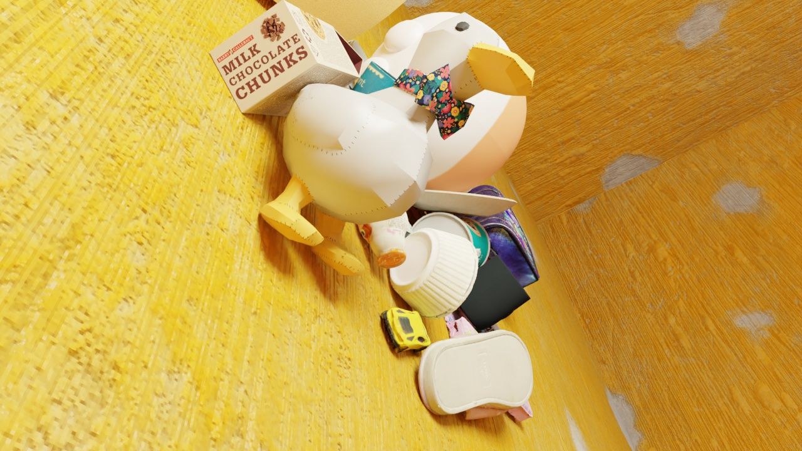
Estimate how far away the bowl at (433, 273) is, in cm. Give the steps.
Edge pixels: (462, 237), (421, 315)
Actual size ≈ 11.2 cm
Size in pixels = √((462 - 421)² + (315 - 237)²) = 88 px
Focal length ≈ 570 px
Depth = focal length · actual size / size in pixels = 570 · 11.2 / 88 = 72.5 cm
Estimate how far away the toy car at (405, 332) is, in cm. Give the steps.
Edge pixels: (396, 307), (414, 351)
Actual size ≈ 5.6 cm
Size in pixels = √((414 - 396)² + (351 - 307)²) = 48 px
Depth = focal length · actual size / size in pixels = 570 · 5.6 / 48 = 66.5 cm
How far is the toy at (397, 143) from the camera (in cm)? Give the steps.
Edge pixels: (283, 133), (522, 133)
Actual size ≈ 22.7 cm
Size in pixels = 522 - 283 = 239 px
Depth = focal length · actual size / size in pixels = 570 · 22.7 / 239 = 54.1 cm
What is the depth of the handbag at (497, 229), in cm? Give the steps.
Edge pixels: (471, 189), (539, 277)
Actual size ≈ 23.3 cm
Size in pixels = √((539 - 471)² + (277 - 189)²) = 111 px
Depth = focal length · actual size / size in pixels = 570 · 23.3 / 111 = 119.6 cm
